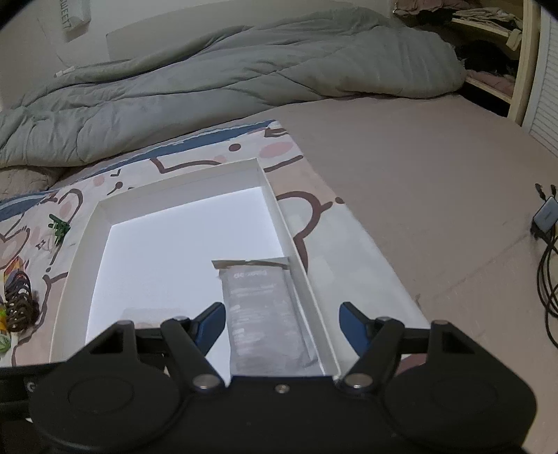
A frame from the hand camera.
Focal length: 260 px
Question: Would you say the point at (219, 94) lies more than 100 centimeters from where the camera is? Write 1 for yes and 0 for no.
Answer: 0

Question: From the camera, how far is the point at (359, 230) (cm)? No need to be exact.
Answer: Relative to the camera, the point at (359, 230) sits at a depth of 29 centimeters.

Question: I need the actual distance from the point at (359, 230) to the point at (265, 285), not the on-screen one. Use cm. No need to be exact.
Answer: Taking depth into account, the point at (359, 230) and the point at (265, 285) are 12 centimeters apart.

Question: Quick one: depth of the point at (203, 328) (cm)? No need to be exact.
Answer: The distance between the lens and the point at (203, 328) is 10 centimeters.

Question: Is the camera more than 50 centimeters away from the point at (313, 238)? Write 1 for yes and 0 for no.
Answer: 0

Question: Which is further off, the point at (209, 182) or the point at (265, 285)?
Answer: Between the point at (209, 182) and the point at (265, 285), the more distant from the lens is the point at (209, 182).

